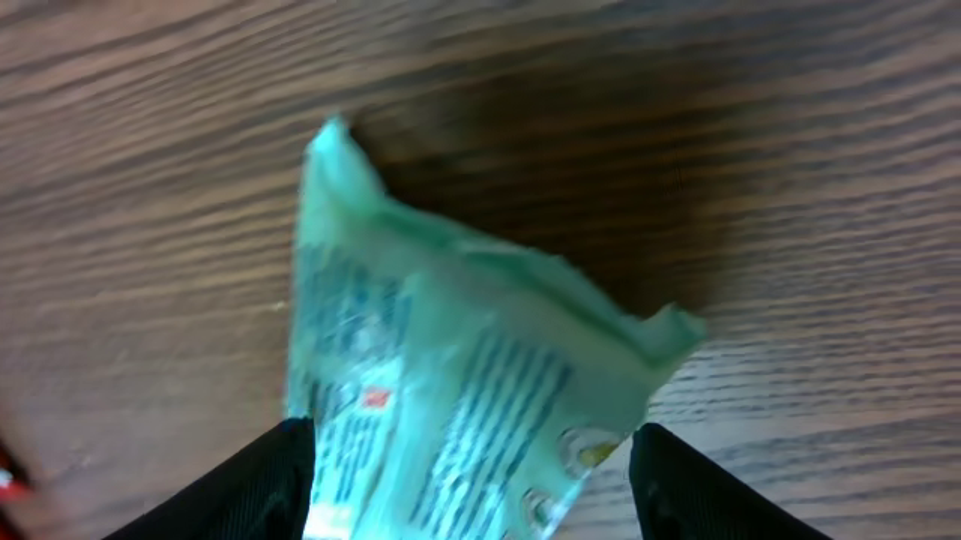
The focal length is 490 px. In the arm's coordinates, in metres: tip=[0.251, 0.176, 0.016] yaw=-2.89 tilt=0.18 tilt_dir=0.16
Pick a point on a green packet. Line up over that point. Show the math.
Green packet: pixel (475, 377)
Where the gripper would land: (475, 444)
Gap right in the picture: about 0.000 m
Gap up in the picture: about 0.015 m
Picture right, in the arm's axes = (cos(yaw), sin(yaw)) = (cos(-2.89), sin(-2.89)) = (-0.969, -0.249)
Picture up, in the arm's axes = (-sin(yaw), cos(yaw)) = (0.249, -0.969)
Move = gap right * picture right + gap up * picture up = 0.000 * (-0.969, -0.249) + 0.015 * (0.249, -0.969) = (0.004, -0.015) m
New position = tip + move = (0.251, 0.176) + (0.004, -0.015) = (0.255, 0.161) m
Distance to move = sqrt(0.004^2 + (-0.015)^2) = 0.016 m
Lined up before the move (within 0.02 m)? 0.016 < 0.02, so yes
